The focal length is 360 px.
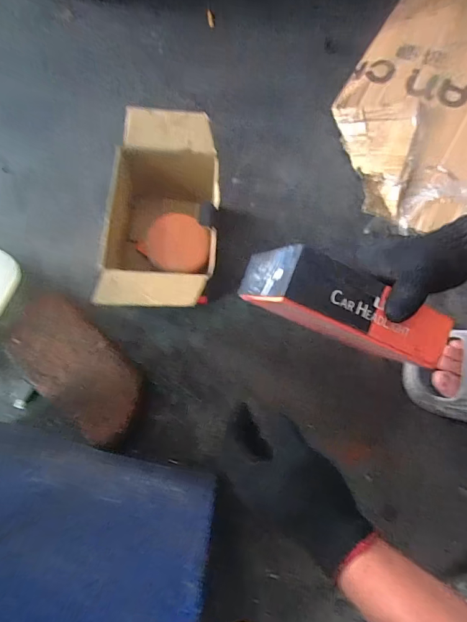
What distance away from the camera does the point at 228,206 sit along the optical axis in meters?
0.626

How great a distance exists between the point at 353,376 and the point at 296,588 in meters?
0.289

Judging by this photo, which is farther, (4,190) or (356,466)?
(4,190)

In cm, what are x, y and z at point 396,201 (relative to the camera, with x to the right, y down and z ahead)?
(27.0, -18.1, 59.9)

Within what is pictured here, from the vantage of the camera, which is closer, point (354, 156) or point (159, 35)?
point (354, 156)

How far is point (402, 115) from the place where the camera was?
1.987 ft

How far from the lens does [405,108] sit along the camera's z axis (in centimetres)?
60.6

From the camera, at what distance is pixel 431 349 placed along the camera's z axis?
34.6 centimetres

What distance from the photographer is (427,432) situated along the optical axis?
518mm

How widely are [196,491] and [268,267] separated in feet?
0.767

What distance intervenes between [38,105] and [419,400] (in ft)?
2.823

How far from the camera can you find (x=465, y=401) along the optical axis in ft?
1.595

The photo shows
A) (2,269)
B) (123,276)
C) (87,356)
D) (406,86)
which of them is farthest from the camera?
(406,86)

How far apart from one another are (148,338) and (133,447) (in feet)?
0.521

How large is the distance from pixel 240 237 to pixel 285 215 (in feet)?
0.314

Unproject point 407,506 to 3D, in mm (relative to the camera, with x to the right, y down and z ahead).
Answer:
(238, 267, 495)

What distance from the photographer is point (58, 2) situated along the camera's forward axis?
0.784m

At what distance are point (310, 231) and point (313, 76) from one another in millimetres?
378

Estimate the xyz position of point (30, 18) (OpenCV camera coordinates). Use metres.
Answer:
(-0.449, -0.645, 0.800)

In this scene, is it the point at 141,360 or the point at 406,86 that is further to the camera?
the point at 406,86

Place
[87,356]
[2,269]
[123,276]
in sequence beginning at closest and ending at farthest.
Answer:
1. [123,276]
2. [87,356]
3. [2,269]

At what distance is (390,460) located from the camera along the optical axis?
51.1cm

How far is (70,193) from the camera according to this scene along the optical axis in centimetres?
65.5
